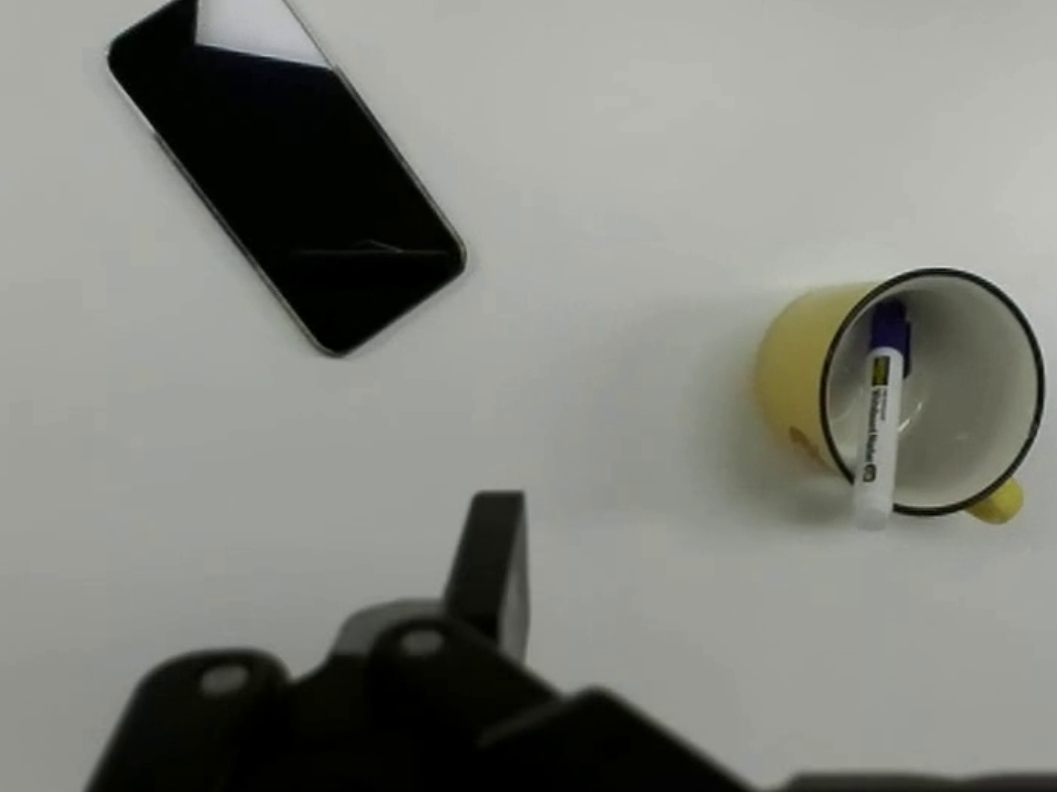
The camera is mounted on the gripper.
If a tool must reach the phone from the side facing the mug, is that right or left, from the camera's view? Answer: Right
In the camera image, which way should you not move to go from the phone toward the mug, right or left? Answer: Left
